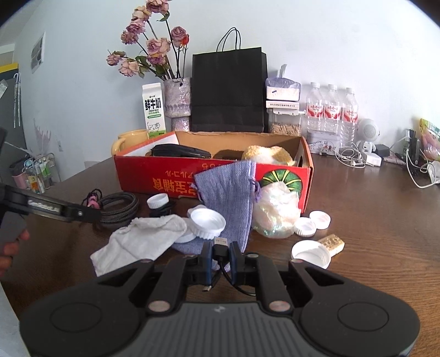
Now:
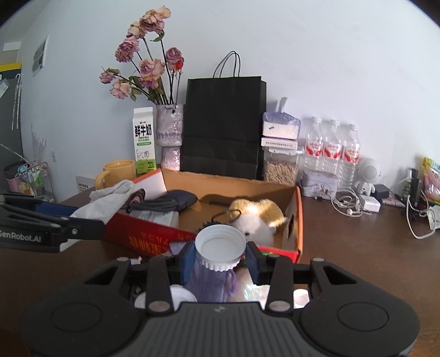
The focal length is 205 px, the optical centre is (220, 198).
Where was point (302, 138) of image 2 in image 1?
[303, 102]
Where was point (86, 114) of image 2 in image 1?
[92, 99]
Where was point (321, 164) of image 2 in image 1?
[322, 125]
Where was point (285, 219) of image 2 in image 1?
[294, 162]
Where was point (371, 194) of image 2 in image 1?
[372, 152]
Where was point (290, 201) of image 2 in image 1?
[298, 149]
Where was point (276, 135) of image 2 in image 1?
[279, 98]
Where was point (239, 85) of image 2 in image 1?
[241, 56]
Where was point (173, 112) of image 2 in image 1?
[181, 85]
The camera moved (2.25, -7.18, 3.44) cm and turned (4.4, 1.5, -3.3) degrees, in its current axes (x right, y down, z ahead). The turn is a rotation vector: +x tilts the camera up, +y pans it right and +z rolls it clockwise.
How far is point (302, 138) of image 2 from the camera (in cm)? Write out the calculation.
Same point in image 1: (303, 102)
Lens distortion: too large to triangulate
Depth ≈ 61.6 cm
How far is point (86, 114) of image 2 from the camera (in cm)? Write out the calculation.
Same point in image 1: (92, 99)
Lens distortion: too large to triangulate
Depth ≈ 94.8 cm
